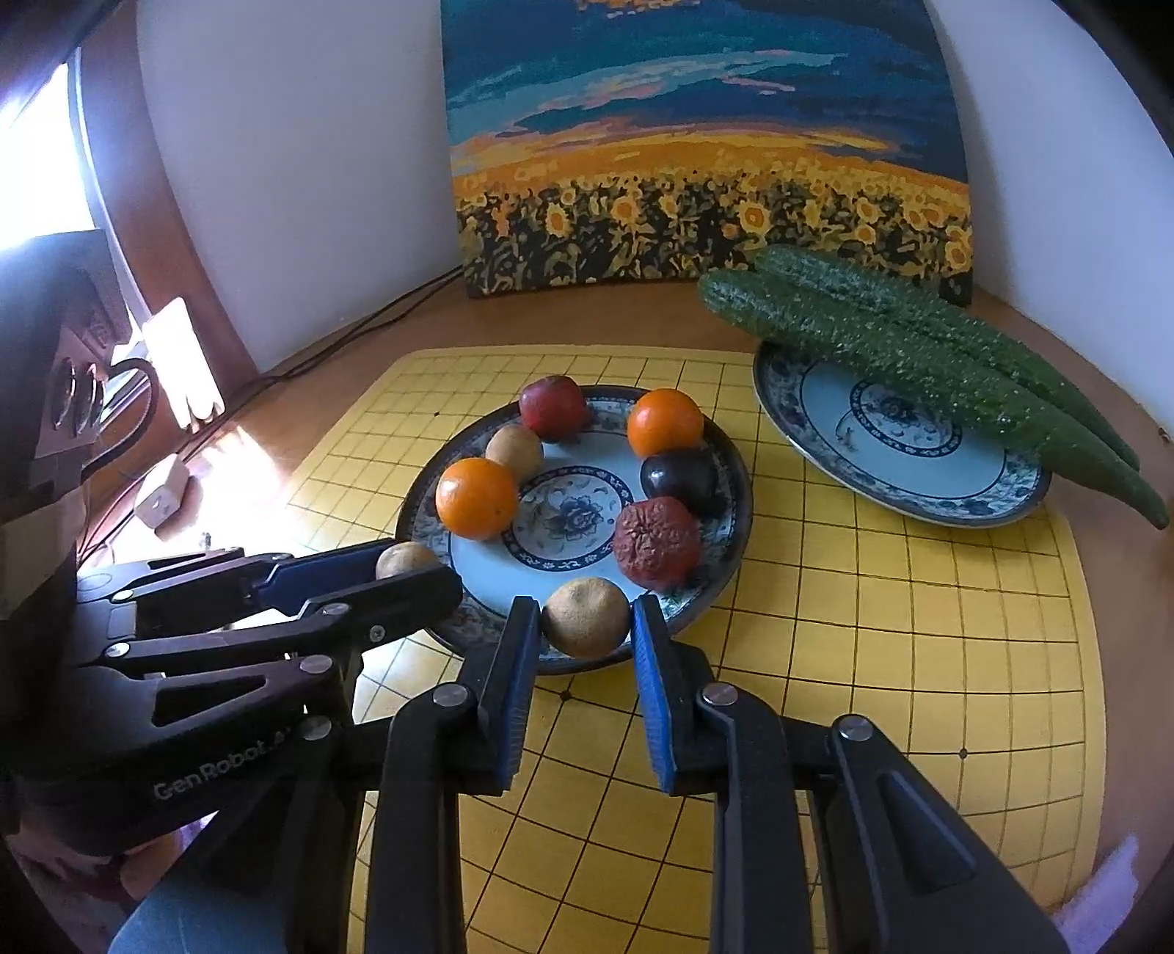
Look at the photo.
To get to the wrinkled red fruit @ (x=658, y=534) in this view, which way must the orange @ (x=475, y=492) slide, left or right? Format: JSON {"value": "right"}
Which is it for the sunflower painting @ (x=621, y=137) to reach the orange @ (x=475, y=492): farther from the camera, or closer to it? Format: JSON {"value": "closer"}
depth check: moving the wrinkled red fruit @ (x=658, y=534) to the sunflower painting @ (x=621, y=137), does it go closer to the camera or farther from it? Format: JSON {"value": "farther"}
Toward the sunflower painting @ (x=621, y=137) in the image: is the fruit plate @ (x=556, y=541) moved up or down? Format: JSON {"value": "up"}
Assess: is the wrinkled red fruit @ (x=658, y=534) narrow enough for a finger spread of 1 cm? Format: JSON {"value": false}
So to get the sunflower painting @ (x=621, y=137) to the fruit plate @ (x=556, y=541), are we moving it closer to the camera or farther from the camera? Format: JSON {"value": "closer"}
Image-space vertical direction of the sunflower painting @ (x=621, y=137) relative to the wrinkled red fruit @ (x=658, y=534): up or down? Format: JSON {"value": "up"}
